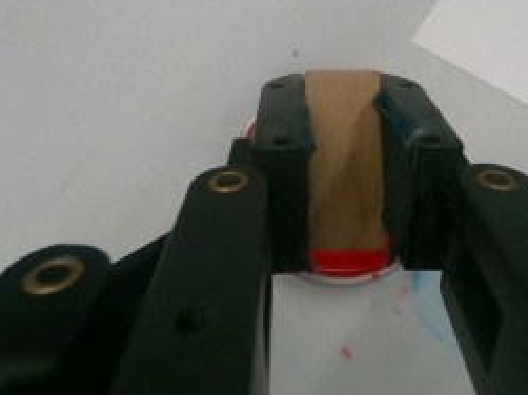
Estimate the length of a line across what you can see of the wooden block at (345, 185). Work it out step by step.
Actual span: about 3.9 cm
Edges: (342, 73), (348, 249)
Apparent span = sqrt((348 - 342)^2 + (249 - 73)^2) = 176 px
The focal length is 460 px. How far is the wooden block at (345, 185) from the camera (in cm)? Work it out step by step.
Depth = focal length * actual span / apparent span = 460 * 3.9 / 176 = 10.2 cm
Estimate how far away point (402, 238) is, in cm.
8.9
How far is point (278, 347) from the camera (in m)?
0.165
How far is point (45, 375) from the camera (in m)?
0.047
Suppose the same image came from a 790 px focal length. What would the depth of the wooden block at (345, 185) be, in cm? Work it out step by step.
Depth = focal length * actual span / apparent span = 790 * 3.9 / 176 = 17.5 cm
